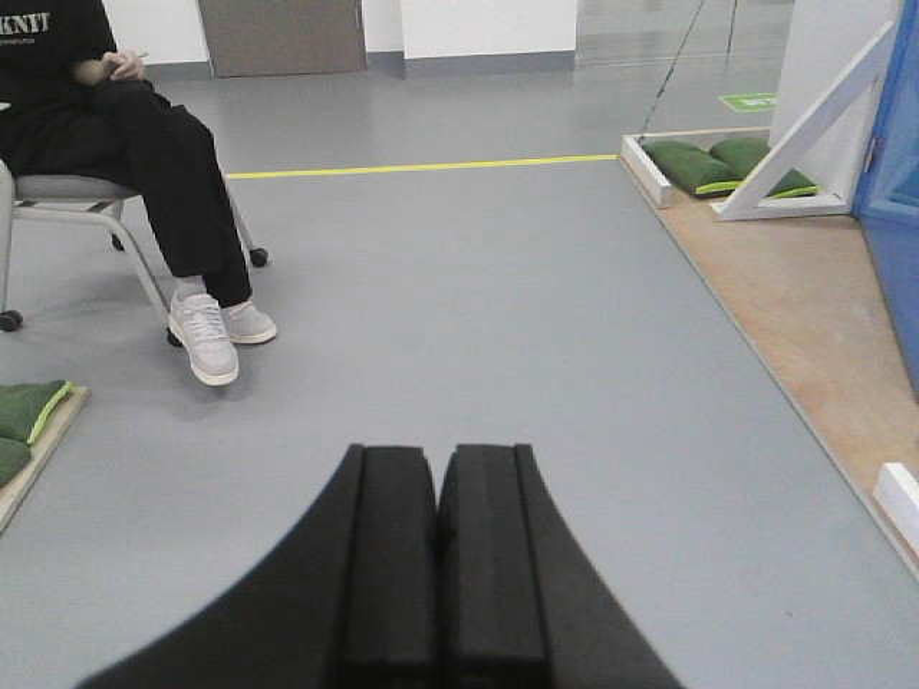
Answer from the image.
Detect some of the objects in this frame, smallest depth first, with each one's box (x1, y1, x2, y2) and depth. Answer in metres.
- white sneaker: [169, 294, 238, 386], 1.561 m
- gray office chair: [0, 161, 269, 332], 1.562 m
- white sneaker: [221, 300, 277, 344], 1.758 m
- white wooden block: [709, 194, 850, 221], 2.194 m
- white wooden frame: [620, 0, 899, 221], 2.195 m
- green sandbag: [642, 141, 742, 198], 2.397 m
- green sandbag: [709, 136, 818, 198], 2.456 m

